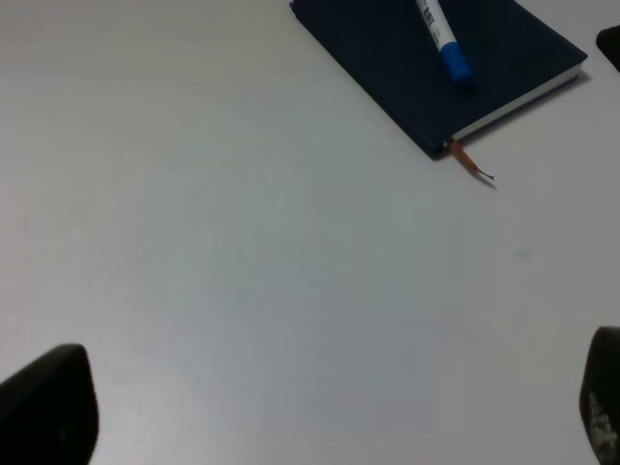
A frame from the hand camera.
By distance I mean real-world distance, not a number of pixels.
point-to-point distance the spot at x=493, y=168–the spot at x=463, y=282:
10 cm.
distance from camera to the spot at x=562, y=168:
43 cm.
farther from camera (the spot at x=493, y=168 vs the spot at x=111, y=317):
The spot at x=493, y=168.
